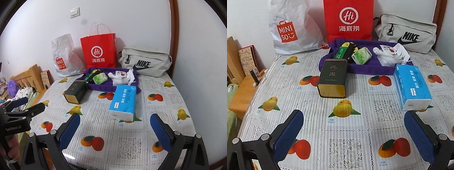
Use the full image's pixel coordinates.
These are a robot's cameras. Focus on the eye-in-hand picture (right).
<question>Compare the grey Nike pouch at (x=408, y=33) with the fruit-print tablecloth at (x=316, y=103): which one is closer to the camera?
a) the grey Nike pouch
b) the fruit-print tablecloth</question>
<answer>b</answer>
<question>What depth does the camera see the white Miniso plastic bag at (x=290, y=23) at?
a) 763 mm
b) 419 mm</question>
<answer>b</answer>
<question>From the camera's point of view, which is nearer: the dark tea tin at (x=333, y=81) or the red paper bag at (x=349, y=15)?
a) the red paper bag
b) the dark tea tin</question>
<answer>b</answer>
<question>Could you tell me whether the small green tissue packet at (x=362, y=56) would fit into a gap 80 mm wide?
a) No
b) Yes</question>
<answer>b</answer>
